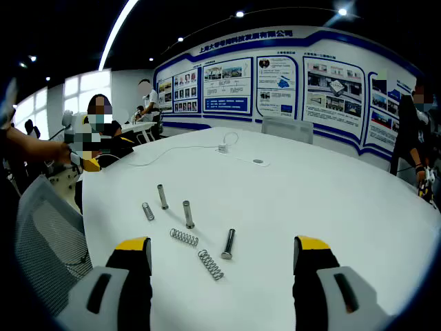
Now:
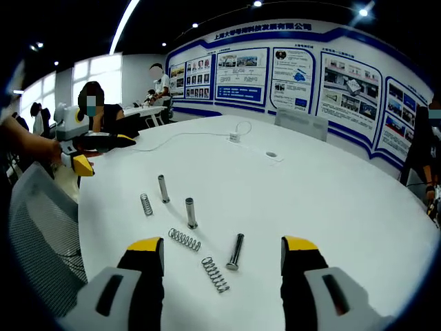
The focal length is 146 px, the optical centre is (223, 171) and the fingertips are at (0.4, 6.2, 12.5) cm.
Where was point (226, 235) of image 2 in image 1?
[220, 230]
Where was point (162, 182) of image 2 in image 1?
[161, 191]
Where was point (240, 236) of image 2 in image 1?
[232, 231]
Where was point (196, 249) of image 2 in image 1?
[195, 244]
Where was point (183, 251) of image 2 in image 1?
[183, 246]
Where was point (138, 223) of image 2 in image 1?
[143, 228]
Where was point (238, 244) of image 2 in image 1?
[231, 237]
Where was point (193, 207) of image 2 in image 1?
[189, 208]
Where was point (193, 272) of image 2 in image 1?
[191, 263]
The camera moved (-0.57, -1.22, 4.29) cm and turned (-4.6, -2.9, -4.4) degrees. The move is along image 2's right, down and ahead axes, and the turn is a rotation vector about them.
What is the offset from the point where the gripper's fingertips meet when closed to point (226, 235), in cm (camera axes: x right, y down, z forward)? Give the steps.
In image 1: (220, 230)
Lens distortion: small
Without the rotation = (220, 230) rotated by (4.6, 2.9, 4.4) degrees = (223, 217)
Shift in y = 217 - 235 = -18 px
Pixels from centre = 217 - 171 = 46 px
Depth = (focal length * move down - pixels from centre * move ahead) / shift = (146 * (-1.22) - 46 * 4.29) / (-18) = (-178.12 - 197.34) / (-18) = -375.46 / (-18) = 20.9 cm
Right of the camera ~ 0.5 cm
Down from the camera ~ 9.8 cm
From the fingertips = (right, down, depth) - fingertips = (0.5, 9.8, 20.9) - (0.4, 6.2, 12.5) = (0.1, 3.6, 8.4) cm
Between the fingers? no
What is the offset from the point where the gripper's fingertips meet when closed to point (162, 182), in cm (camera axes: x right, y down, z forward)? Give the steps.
In image 1: (161, 191)
Lens distortion: small
Without the rotation = (161, 191) rotated by (4.6, 2.9, 4.4) degrees = (169, 174)
Shift in y = 174 - 182 = -8 px, too small to triangulate
Estimated depth ~ 24.6 cm
Right of the camera ~ -10.9 cm
Down from the camera ~ 2.0 cm
From the fingertips = (right, down, depth) - fingertips = (-10.9, 2.0, 24.6) - (0.4, 6.2, 12.5) = (-11.3, -4.2, 12.1) cm
Between the fingers? no
